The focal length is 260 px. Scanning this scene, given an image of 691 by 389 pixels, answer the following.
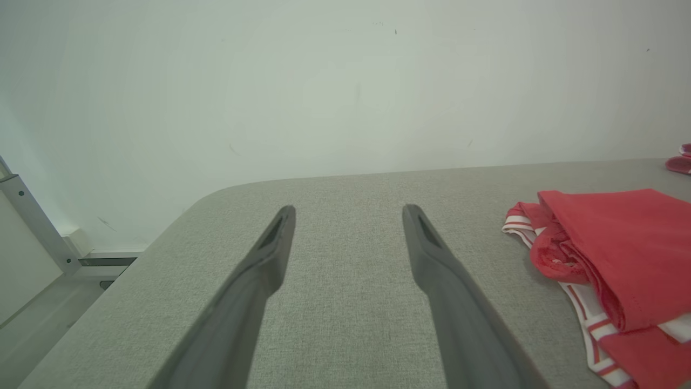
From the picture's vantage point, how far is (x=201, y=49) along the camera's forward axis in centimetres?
58.4

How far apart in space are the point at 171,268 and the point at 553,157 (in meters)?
0.861

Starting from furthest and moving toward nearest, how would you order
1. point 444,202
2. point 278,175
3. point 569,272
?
1. point 278,175
2. point 444,202
3. point 569,272

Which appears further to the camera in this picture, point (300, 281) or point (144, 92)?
point (144, 92)

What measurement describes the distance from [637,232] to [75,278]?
4.042 ft

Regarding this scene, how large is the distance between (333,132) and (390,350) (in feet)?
1.802

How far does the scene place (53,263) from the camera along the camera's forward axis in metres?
0.722

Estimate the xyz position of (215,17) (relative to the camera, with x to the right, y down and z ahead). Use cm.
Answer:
(-28.5, -41.0, 55.5)

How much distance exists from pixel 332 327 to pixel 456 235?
0.179m

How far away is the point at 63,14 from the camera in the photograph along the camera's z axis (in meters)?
0.550

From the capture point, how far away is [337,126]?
65.6 cm

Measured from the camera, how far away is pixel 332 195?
1.415 feet

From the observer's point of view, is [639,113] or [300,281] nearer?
[300,281]

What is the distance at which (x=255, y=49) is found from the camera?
58.2 cm

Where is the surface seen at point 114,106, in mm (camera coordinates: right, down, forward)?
(-593, -255, 644)

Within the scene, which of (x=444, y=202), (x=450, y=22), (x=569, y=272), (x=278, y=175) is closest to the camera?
(x=569, y=272)

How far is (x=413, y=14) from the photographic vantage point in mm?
544

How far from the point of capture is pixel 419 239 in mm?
92

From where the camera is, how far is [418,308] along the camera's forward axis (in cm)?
23.6

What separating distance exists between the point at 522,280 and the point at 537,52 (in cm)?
58.2

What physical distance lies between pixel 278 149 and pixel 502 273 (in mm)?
584

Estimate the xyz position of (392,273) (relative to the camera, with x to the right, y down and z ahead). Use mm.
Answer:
(47, 69, 272)

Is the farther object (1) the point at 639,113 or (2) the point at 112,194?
(2) the point at 112,194
